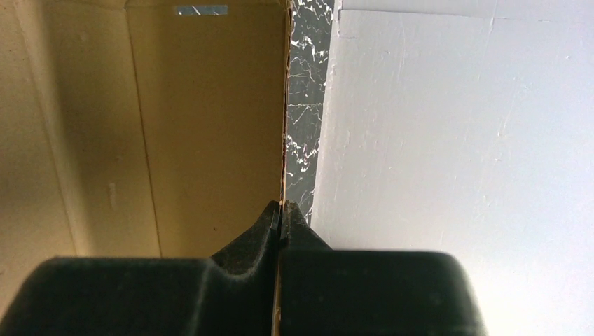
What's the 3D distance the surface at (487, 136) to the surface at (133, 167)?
49.5 centimetres

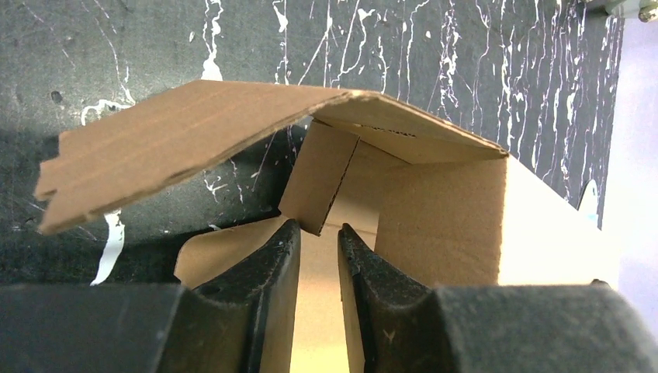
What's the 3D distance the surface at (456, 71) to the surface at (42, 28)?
25.5 centimetres

